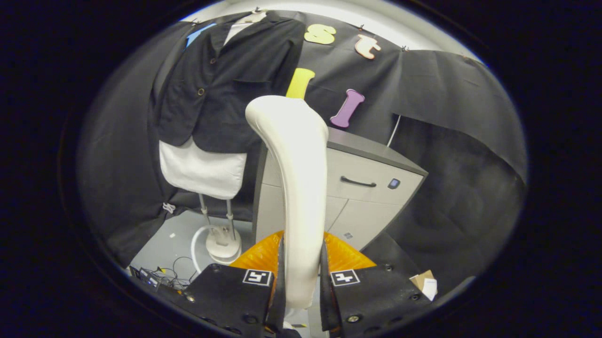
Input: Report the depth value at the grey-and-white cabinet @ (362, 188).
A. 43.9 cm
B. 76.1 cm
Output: A
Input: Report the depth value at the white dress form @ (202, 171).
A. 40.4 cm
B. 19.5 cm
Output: A
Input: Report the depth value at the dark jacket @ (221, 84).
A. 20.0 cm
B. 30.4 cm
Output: B
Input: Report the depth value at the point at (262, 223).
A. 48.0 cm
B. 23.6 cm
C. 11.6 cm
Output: A
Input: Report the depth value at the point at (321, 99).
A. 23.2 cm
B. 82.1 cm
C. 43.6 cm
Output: B
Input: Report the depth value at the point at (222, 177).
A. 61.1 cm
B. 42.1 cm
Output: B
